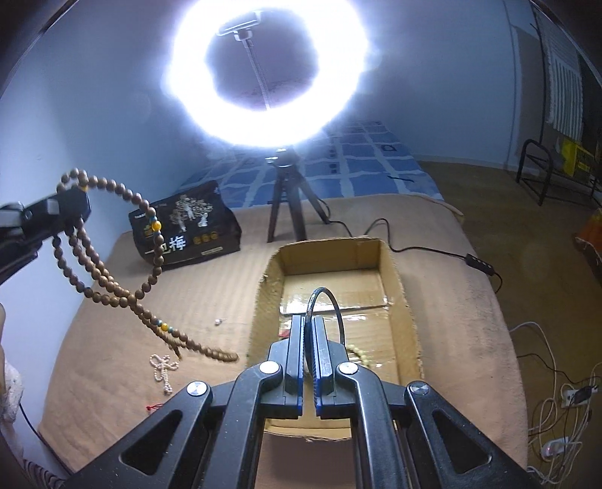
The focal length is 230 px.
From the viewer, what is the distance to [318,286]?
364mm

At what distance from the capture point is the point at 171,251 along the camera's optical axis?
441 mm

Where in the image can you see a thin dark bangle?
(326,301)

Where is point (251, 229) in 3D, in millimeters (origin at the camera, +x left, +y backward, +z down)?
(118, -524, -73)

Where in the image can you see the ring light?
(263, 72)

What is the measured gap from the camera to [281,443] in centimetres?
20.9

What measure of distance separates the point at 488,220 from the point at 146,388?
4.717 ft

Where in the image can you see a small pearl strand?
(163, 367)

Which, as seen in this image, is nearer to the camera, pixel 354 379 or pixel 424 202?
pixel 354 379

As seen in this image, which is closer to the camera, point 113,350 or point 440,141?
point 113,350

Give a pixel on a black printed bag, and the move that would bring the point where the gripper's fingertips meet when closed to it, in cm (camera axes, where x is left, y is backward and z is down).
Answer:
(188, 230), offset (23.6, -30.5, -10.1)

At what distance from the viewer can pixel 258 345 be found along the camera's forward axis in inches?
10.22

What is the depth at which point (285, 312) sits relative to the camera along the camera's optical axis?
0.337m

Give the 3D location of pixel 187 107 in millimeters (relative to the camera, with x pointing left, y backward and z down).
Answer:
(178, -266, -237)

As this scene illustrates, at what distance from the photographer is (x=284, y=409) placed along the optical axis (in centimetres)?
6.6

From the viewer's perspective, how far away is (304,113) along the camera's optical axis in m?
0.264

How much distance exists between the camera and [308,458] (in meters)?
0.192

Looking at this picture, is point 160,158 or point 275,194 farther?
point 160,158

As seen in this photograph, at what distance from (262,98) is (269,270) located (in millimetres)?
254

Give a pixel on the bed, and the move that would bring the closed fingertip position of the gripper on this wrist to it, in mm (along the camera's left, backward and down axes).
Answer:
[135,335], offset (331, -222, 110)

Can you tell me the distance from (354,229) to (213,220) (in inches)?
11.20

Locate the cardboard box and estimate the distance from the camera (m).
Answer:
(396, 313), 0.278 m

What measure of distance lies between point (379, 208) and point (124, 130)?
93.6 cm
